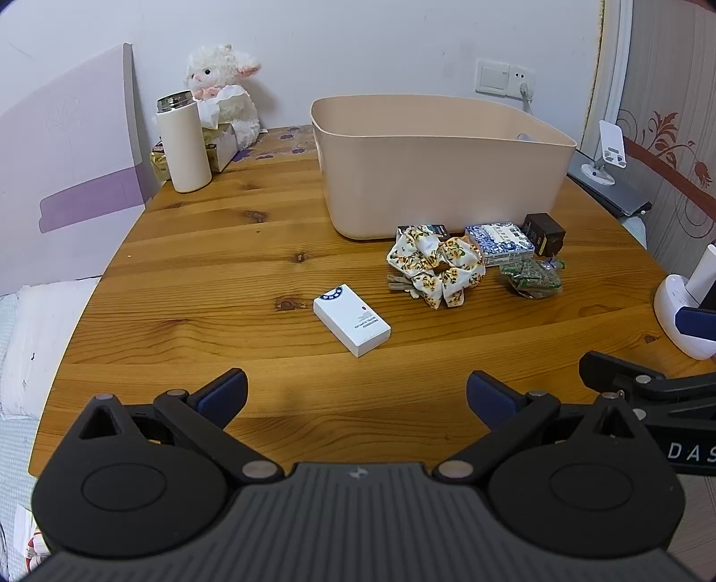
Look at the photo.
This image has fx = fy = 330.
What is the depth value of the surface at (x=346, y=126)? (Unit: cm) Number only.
42.0
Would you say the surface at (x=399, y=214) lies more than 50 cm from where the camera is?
No.
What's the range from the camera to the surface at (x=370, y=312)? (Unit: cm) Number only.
25.4
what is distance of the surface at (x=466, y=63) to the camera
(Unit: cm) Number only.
61.2
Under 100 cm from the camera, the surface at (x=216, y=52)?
Yes.
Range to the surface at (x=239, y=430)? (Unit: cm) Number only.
19.9
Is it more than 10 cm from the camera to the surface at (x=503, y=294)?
Yes.
